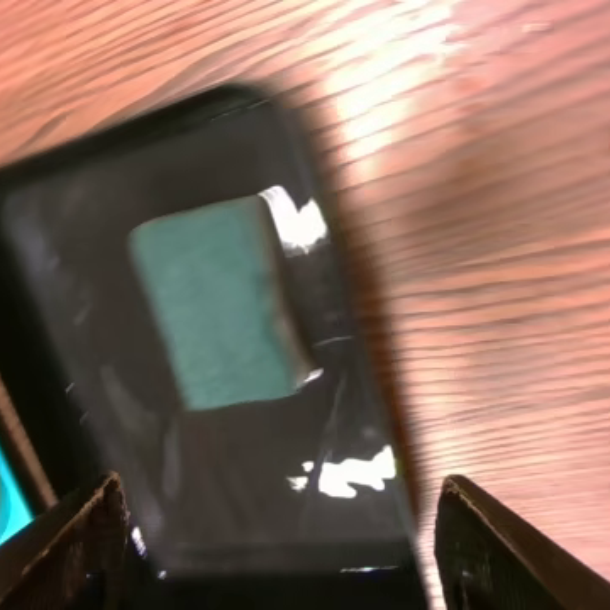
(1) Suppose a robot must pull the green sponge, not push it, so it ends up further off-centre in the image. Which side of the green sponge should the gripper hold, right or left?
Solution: left
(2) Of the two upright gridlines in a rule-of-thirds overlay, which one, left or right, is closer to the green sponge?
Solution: left
